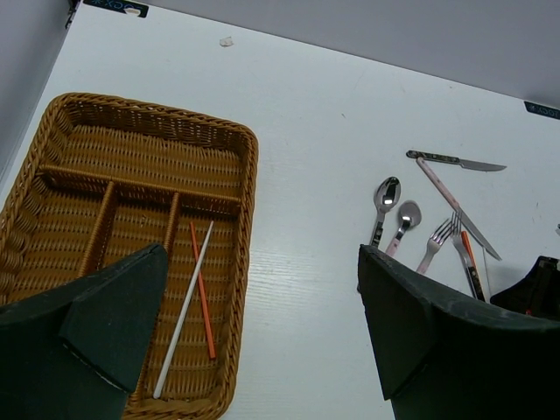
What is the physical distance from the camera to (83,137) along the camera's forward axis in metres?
0.508

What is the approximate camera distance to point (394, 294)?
10.2cm

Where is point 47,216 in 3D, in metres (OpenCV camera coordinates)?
(-0.302, 0.004, 0.455)

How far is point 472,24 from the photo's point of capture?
2.150 ft

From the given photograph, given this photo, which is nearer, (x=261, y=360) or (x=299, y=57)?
(x=261, y=360)

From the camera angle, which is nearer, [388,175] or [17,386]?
[17,386]

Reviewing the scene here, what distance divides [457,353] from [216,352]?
1.359ft

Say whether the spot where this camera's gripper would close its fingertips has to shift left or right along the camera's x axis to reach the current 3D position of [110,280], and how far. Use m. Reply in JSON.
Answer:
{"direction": "left", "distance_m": 0.042}

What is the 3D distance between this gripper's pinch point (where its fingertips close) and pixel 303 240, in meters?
0.395

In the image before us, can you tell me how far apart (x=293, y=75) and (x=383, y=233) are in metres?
0.347

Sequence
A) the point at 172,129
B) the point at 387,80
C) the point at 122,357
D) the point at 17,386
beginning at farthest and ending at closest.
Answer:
the point at 387,80 > the point at 172,129 > the point at 122,357 > the point at 17,386

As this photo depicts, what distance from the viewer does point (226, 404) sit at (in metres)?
0.372

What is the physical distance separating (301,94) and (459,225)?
38.1 centimetres

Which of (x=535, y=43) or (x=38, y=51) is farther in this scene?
(x=535, y=43)

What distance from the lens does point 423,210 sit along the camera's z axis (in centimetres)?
61.7

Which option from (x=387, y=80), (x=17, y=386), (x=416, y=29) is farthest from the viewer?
(x=387, y=80)

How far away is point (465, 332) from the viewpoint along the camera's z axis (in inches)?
2.52

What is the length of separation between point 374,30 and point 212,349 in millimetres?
651

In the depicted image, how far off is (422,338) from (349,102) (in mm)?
652

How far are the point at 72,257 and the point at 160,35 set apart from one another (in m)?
0.432

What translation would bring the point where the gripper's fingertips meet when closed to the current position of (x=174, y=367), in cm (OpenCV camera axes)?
(-11.7, 17.3, 27.2)

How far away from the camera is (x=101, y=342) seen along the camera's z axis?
9.5cm

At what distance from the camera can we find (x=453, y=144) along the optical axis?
699 millimetres

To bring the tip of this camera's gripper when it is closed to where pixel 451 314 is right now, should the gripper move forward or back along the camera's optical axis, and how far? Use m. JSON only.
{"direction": "back", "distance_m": 0.077}

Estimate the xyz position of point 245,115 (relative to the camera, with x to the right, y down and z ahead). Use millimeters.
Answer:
(-49, -171, 605)

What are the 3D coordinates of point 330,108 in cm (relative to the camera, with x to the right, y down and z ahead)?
(10.9, -20.2, 65.8)

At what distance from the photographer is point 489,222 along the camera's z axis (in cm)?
64.2
